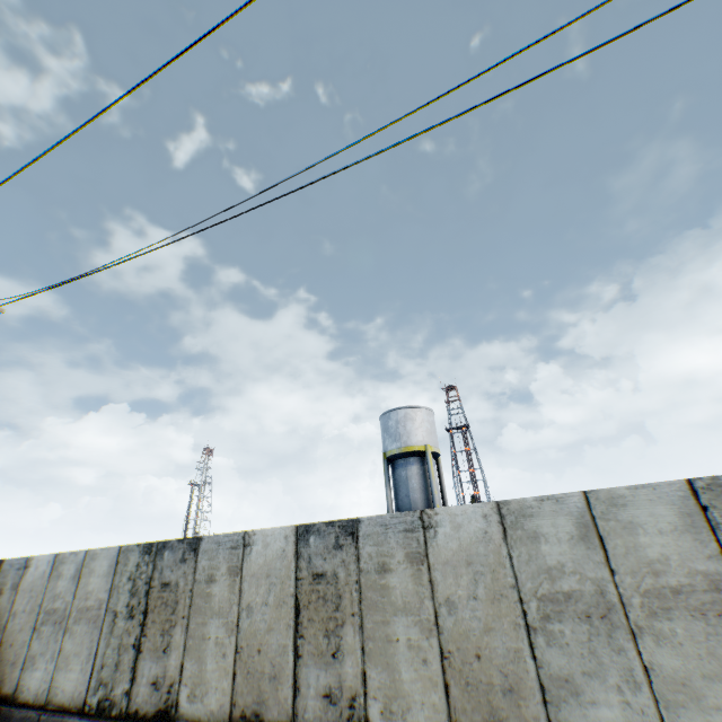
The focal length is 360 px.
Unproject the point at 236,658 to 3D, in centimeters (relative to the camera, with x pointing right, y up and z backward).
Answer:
(-217, -518, -629)

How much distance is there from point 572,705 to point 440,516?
256cm

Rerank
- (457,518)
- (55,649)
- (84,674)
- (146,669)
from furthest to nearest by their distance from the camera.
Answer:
(55,649), (84,674), (146,669), (457,518)

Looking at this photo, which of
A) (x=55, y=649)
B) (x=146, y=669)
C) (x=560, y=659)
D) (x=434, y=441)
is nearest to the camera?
(x=560, y=659)

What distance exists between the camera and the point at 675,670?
412 cm

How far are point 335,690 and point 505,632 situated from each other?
2741 millimetres

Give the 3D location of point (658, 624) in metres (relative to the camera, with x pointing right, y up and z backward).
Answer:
(3.57, -3.16, -4.33)

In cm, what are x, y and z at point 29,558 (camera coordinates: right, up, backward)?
(-891, -533, -972)

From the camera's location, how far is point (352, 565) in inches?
241

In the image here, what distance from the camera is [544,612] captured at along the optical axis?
4816 mm

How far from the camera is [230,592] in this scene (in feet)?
22.5

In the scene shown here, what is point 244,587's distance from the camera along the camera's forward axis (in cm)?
677

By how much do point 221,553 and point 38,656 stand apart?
5.35m

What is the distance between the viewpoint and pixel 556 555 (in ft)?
16.4

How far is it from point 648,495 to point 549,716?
3.00 m

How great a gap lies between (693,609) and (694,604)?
0.21 feet

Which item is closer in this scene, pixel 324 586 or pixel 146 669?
pixel 324 586

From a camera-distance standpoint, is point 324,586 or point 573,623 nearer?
point 573,623

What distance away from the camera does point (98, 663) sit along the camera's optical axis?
7418mm

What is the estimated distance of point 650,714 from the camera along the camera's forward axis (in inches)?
160

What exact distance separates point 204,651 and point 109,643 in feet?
8.61

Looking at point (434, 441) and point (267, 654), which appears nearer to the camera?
point (267, 654)

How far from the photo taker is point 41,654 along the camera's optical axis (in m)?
8.16
